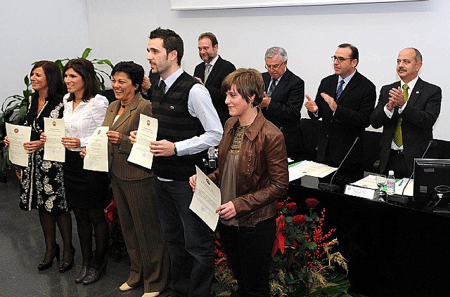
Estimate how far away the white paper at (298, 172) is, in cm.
389.9
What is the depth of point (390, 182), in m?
3.33
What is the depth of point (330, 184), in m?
3.48
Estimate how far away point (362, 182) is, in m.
3.57
